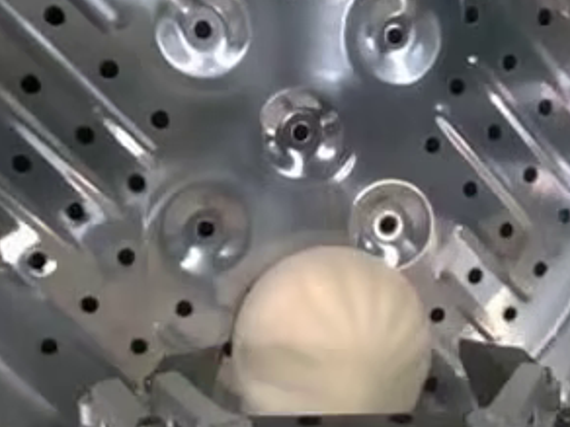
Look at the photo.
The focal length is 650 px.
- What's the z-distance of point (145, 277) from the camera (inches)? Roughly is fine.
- 10 inches
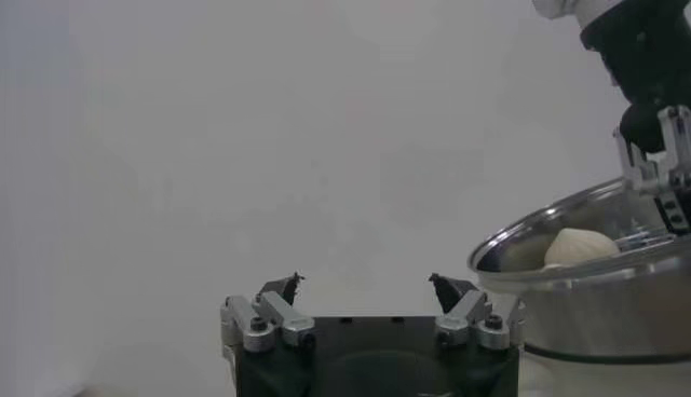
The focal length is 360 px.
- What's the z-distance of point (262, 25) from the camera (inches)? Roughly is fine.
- 22 inches
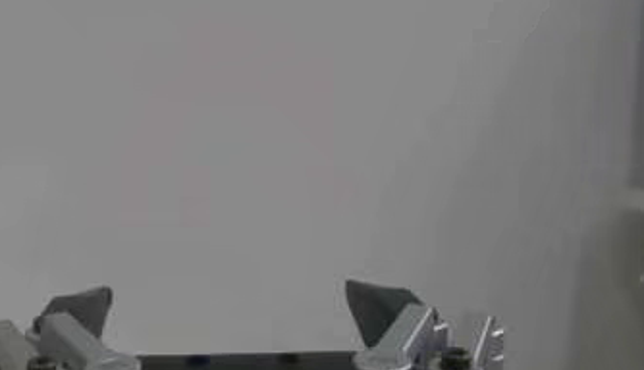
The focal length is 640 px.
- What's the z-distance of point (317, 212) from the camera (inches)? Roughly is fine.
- 22 inches
